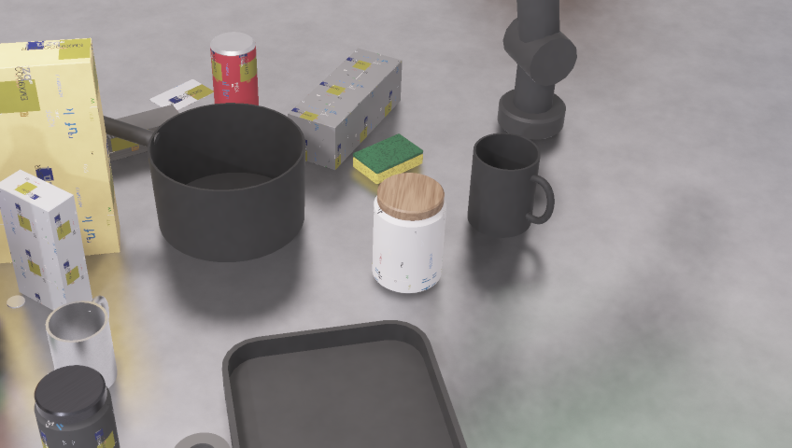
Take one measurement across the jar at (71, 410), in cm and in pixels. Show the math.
True size ≈ 7.2 cm
Edges: (35, 417), (111, 403)
Size in pixels = sqrt((111 - 35)^2 + (417 - 403)^2) = 77 px
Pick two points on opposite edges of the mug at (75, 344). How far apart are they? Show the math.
True size ≈ 6.4 cm
Edges: (50, 348), (111, 340)
Size in pixels = sqrt((111 - 50)^2 + (348 - 340)^2) = 62 px
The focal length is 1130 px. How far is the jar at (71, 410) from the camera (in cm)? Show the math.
Distance = focal length * true size / size in pixels = 1130 * 7.2 / 77 = 105.7 cm
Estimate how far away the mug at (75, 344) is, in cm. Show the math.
Distance = focal length * true size / size in pixels = 1130 * 6.4 / 62 = 116.6 cm
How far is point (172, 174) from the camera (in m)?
1.52
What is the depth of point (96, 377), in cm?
109.8
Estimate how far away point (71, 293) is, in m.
1.33
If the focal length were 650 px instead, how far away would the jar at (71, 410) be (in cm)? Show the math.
Distance = focal length * true size / size in pixels = 650 * 7.2 / 77 = 60.8 cm
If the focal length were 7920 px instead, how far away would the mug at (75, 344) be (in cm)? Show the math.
Distance = focal length * true size / size in pixels = 7920 * 6.4 / 62 = 817.5 cm
